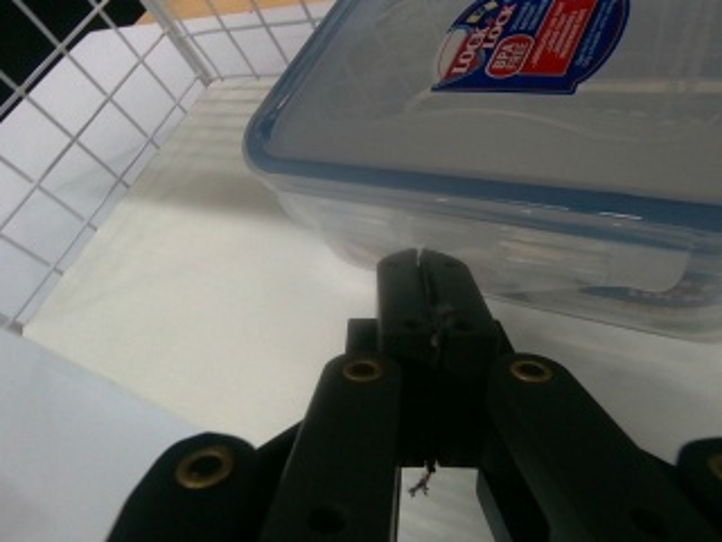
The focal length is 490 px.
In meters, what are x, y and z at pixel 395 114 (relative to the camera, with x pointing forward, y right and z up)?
(0.113, 0.008, 0.036)

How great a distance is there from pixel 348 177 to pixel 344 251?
52 mm

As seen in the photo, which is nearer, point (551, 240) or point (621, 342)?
point (551, 240)

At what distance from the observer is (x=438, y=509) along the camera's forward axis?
0.10m

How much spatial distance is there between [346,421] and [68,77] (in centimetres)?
45.0

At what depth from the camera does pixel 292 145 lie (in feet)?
0.40

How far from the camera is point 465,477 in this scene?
0.337 feet

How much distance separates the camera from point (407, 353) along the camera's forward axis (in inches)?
3.04

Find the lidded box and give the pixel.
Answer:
(569,145)

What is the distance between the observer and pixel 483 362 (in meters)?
0.08

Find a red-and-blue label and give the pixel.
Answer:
(535, 39)

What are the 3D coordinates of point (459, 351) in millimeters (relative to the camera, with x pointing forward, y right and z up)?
(75, 15, -12)

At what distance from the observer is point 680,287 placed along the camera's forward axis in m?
0.10

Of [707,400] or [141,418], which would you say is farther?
[141,418]

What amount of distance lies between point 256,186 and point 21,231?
0.605 ft

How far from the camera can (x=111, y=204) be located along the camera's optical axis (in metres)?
0.27

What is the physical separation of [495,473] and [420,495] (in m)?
0.03

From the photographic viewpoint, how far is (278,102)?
13.4cm

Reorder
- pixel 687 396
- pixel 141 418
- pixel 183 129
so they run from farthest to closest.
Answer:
pixel 183 129
pixel 141 418
pixel 687 396
